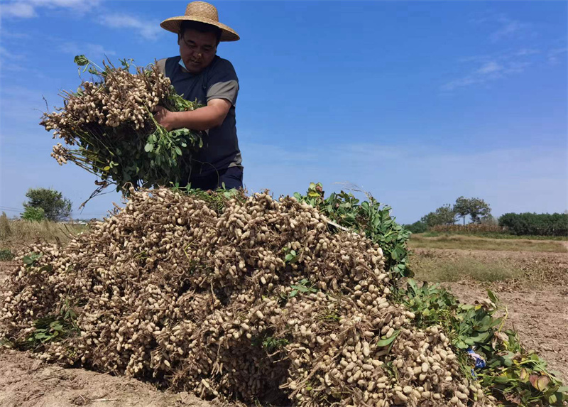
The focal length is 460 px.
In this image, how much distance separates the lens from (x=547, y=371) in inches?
137

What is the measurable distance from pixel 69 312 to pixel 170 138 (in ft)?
6.24

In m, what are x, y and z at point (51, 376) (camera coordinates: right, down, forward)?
(-2.10, 1.56, 4.13)

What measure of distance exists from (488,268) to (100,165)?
998 centimetres

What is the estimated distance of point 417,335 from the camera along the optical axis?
3.12 metres

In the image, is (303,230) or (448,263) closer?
(303,230)

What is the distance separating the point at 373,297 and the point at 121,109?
2.91m

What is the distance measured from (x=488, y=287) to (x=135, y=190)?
8.51m

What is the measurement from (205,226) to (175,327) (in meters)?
0.87

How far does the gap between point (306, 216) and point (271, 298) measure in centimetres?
68

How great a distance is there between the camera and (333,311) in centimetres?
328

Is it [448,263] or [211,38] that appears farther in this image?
[448,263]

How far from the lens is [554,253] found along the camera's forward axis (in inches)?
897

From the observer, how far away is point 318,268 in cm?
351

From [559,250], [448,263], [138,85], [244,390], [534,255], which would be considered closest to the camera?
[244,390]

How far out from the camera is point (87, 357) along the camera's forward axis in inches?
169

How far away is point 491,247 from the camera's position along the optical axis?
92.4 feet

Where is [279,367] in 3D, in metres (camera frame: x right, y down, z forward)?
(-0.04, 1.28, 3.58)

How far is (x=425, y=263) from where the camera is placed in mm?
12977

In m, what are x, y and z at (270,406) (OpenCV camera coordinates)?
(-0.10, 1.59, 3.59)

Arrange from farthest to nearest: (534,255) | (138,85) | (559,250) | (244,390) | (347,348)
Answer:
(559,250), (534,255), (138,85), (244,390), (347,348)

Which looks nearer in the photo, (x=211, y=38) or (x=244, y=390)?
(x=244, y=390)

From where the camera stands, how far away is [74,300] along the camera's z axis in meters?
4.36
